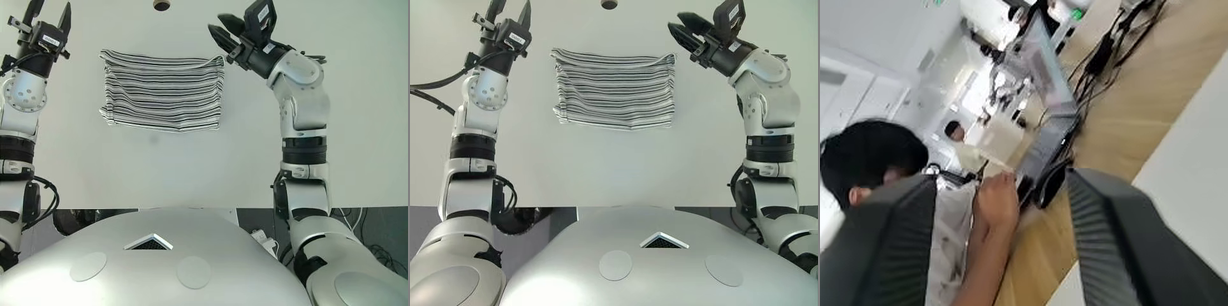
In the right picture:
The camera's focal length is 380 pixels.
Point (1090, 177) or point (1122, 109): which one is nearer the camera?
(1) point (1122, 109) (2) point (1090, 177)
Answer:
(2)
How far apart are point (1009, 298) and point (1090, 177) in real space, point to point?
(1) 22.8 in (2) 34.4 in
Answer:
(1)
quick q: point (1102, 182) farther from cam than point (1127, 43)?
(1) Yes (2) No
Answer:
(2)
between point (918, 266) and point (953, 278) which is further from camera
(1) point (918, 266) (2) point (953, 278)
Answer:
(2)
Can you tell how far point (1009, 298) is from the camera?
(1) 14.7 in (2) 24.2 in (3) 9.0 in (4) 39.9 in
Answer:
(2)
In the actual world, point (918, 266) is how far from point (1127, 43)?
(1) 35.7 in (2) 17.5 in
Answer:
(1)
